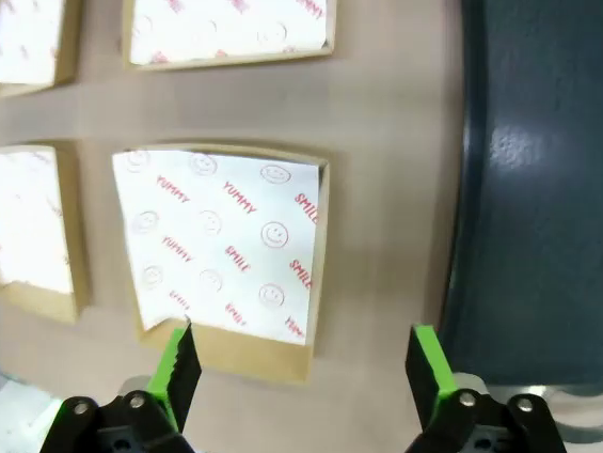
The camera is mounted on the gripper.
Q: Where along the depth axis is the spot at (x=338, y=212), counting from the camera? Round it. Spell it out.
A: twenty-three centimetres
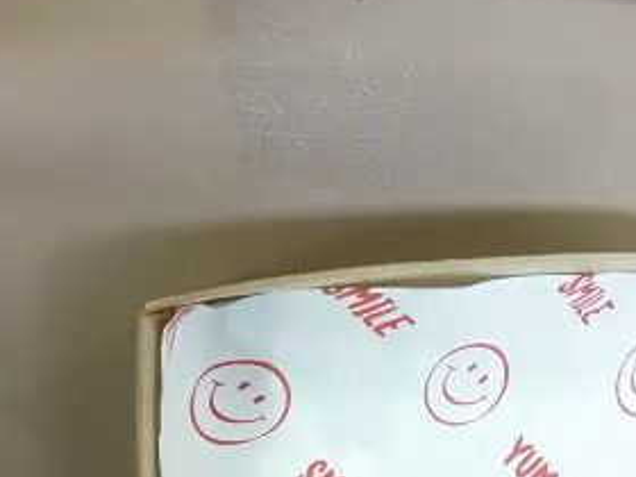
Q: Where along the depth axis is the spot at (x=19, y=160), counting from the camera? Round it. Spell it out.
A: thirteen centimetres
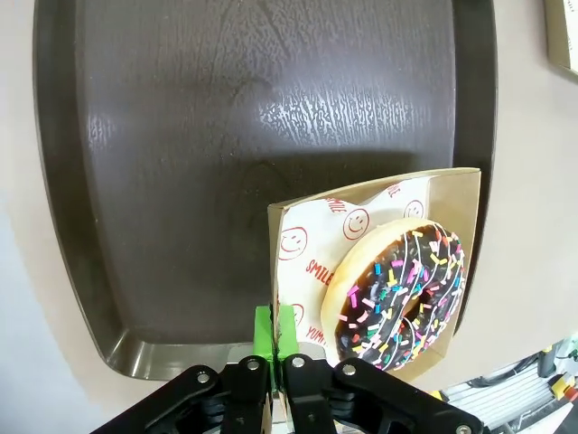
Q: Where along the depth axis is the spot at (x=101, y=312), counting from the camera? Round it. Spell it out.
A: twenty-one centimetres
